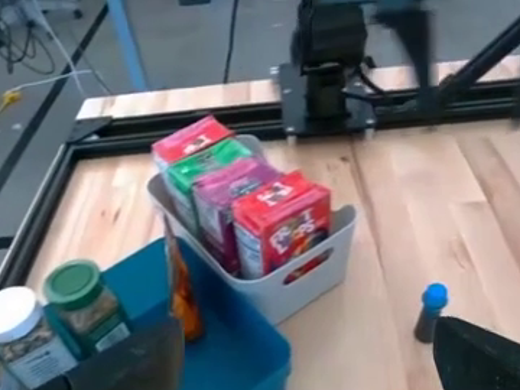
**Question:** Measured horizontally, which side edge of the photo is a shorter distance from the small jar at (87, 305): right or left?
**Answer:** Left.

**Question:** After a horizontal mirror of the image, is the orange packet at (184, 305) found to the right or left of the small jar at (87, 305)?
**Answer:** Left.

